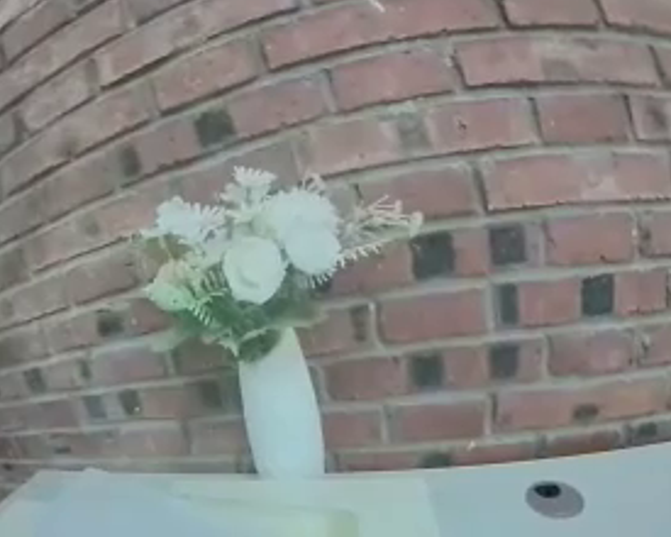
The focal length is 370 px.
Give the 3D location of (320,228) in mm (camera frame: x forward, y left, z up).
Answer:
(255, 9, 26)

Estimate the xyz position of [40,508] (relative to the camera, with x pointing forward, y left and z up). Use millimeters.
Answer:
(316, 389, -316)

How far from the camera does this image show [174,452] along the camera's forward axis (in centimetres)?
41.5

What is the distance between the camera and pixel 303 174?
0.389 metres

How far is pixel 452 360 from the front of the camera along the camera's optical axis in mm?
406

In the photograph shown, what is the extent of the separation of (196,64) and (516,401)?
49.0 cm

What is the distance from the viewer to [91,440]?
41.4 cm

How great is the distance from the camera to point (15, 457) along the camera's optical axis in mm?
418

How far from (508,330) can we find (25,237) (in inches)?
23.28

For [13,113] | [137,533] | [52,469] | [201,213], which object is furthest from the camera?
[52,469]

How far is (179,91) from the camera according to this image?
1.243ft

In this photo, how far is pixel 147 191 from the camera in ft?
1.271

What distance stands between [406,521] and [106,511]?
359 mm

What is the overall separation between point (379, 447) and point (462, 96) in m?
0.375

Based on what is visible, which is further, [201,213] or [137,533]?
[137,533]

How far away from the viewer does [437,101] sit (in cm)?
38.5

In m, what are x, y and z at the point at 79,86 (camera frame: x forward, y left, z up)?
(0.376, 0.273, 0.240)

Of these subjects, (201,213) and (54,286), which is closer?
(201,213)

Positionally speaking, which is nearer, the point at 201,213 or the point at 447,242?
the point at 201,213

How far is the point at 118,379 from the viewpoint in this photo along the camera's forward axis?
1.333ft

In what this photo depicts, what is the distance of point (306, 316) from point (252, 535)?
21.6 cm

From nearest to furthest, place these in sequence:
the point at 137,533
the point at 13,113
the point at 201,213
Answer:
1. the point at 201,213
2. the point at 137,533
3. the point at 13,113

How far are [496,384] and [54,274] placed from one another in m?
0.548
